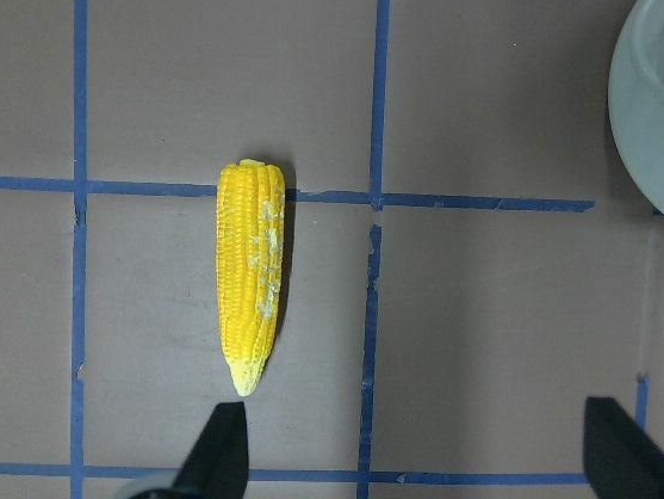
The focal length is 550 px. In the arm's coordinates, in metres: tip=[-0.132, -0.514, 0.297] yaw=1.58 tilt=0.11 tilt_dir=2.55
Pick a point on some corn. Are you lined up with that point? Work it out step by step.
Corn: at (252, 185)
Where the gripper would land: (364, 275)
Gap right in the image ≈ -0.083 m
Gap up in the image ≈ 0.076 m
Image right, in the arm's axes = (cos(yaw), sin(yaw)) = (cos(1.58), sin(1.58)) = (-0.009, 1.000)
Image up, in the arm's axes = (-sin(yaw), cos(yaw)) = (-1.000, -0.009)
Move = gap right · image right + gap up · image up = -0.083 · (-0.009, 1.000) + 0.076 · (-1.000, -0.009) = (-0.075, -0.084) m
Goal = tip + move = (-0.132, -0.514) + (-0.075, -0.084) = (-0.207, -0.598) m
Length of the move = √((-0.075)² + (-0.084)²) = 0.113 m
Lined up (within 0.02 m)? 0.113 ≥ 0.02, so no
